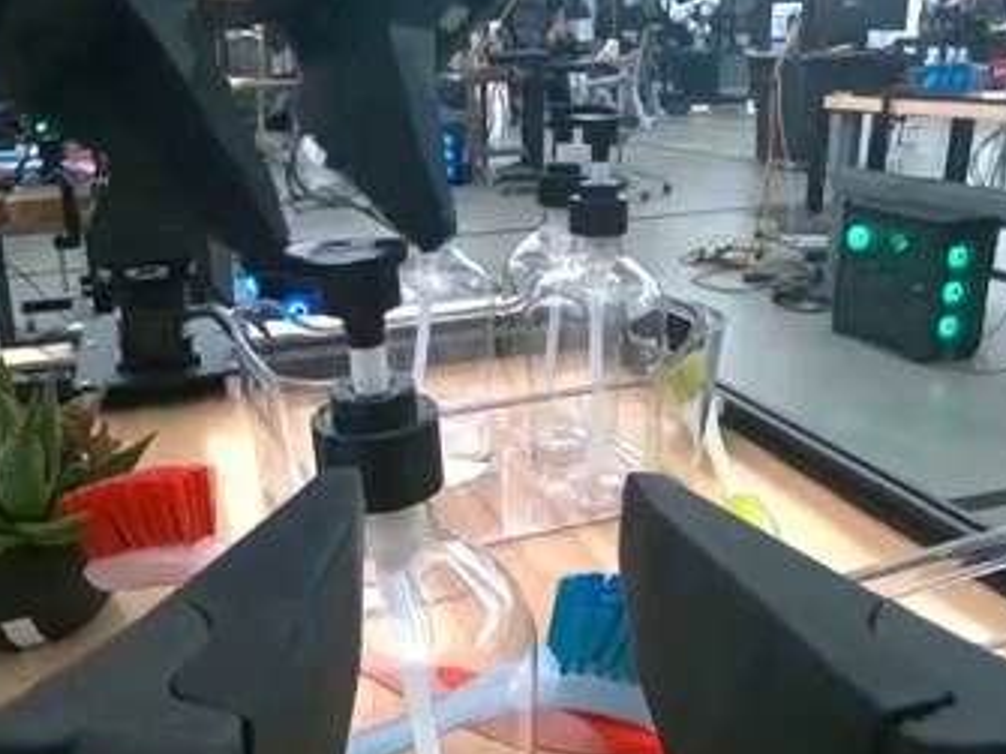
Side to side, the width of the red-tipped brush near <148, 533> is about 0.057 m.
